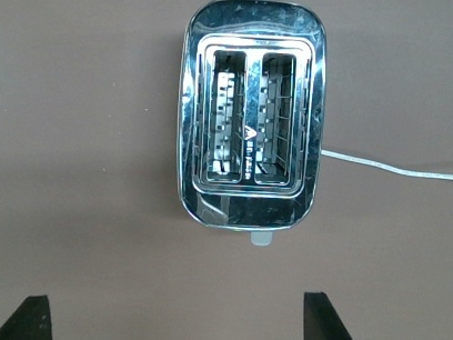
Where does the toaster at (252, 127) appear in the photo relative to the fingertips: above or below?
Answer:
Above.
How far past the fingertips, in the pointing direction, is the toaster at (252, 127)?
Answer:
30.6 cm.
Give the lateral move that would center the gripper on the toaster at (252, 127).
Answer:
6.4 cm to the right.
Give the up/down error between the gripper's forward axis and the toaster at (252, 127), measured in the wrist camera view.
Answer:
4.4 cm up.
